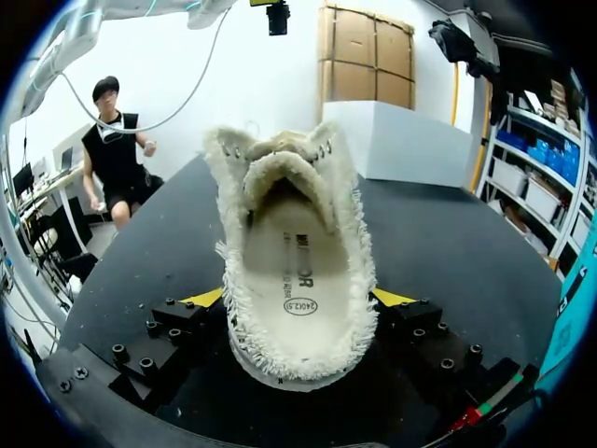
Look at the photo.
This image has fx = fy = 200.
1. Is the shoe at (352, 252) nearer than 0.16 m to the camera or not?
Yep
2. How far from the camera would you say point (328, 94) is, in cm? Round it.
116
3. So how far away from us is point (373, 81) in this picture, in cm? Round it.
112
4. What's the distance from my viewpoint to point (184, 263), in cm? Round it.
14
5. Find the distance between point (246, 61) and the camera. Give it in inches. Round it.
41
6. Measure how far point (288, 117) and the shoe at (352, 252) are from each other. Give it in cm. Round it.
145
